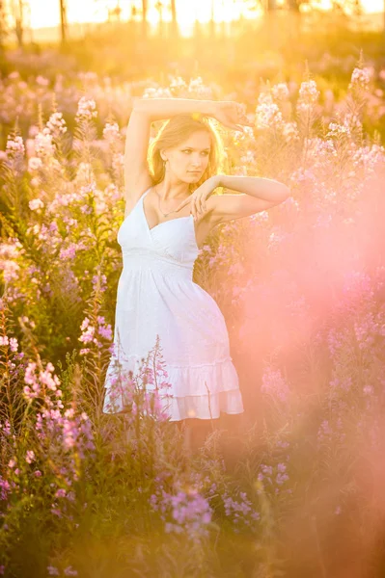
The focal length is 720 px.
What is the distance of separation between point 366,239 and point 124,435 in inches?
85.4

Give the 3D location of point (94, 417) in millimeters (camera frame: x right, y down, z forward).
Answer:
(-437, 572, 3184)

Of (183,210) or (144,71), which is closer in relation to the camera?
(183,210)

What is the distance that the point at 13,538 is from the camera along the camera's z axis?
2.58 meters

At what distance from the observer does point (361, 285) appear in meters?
3.57

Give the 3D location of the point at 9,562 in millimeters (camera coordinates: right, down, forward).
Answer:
(-657, 980, 2568)

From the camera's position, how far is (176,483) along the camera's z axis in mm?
2330

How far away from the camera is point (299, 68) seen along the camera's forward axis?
20.4 meters

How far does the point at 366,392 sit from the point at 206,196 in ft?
3.84

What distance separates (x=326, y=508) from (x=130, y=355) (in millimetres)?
1190

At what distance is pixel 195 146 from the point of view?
144 inches

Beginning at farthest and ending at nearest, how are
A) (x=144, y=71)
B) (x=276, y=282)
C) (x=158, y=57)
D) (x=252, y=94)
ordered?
(x=158, y=57)
(x=144, y=71)
(x=252, y=94)
(x=276, y=282)

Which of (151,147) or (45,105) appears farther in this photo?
(45,105)

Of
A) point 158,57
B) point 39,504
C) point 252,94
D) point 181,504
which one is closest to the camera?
point 181,504

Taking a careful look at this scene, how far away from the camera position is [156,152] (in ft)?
12.7

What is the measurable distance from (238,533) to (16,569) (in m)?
0.86

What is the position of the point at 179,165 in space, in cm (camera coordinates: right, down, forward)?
(-6, -64, 369)

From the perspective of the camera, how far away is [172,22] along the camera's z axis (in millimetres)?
29281

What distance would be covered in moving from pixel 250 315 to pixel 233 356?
13.4 inches

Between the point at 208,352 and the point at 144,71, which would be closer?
the point at 208,352

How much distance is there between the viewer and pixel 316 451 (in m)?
3.30

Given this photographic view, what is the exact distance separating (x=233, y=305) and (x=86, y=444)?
1.88 meters

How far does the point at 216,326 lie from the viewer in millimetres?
3568
